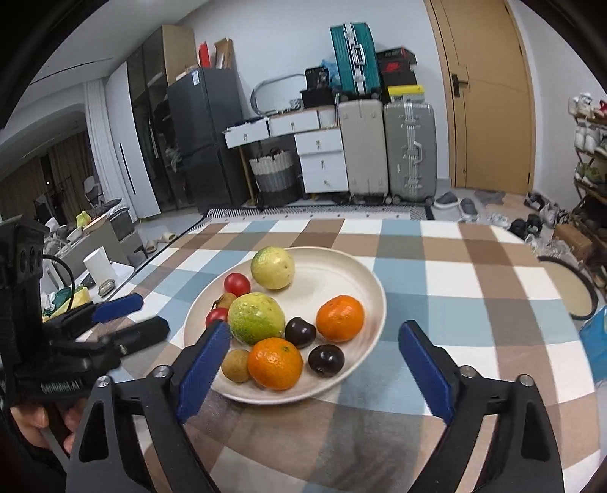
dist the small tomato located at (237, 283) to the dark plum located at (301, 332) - 10.5 cm
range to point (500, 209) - 128.2 cm
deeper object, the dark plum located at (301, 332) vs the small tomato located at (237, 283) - the small tomato
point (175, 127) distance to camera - 165.2 cm
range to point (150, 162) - 205.7 cm
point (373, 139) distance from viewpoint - 136.7 cm
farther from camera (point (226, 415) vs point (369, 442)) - point (226, 415)
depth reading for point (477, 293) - 20.6 cm
